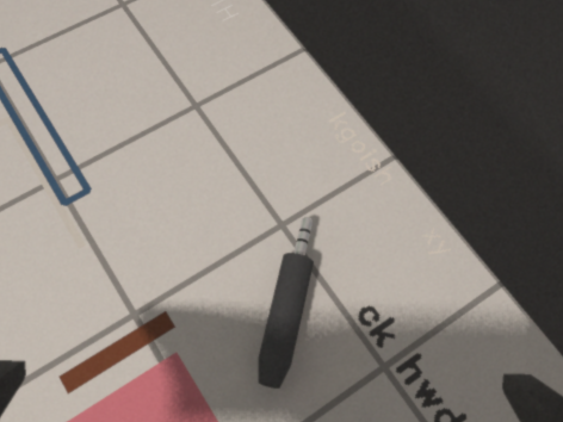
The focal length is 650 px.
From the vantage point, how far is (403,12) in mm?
1428

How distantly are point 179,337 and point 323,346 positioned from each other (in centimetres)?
4.3

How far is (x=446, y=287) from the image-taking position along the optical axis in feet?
0.671

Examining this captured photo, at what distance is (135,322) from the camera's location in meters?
0.195

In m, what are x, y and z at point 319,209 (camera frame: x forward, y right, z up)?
(0.213, 0.012, 0.001)

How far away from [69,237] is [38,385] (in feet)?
0.149

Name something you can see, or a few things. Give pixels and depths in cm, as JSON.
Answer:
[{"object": "plug", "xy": [285, 311], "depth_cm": 18.9}]

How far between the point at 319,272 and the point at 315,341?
0.071 feet

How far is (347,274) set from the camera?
204 millimetres

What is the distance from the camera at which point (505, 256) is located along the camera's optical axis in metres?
1.208

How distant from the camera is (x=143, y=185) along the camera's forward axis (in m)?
0.213

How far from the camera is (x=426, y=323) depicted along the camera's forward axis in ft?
0.655

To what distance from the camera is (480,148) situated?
4.260 feet

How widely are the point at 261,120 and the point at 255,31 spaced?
0.039 metres

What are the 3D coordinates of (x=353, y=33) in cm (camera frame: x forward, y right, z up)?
(139.7, 15.6, 38.3)
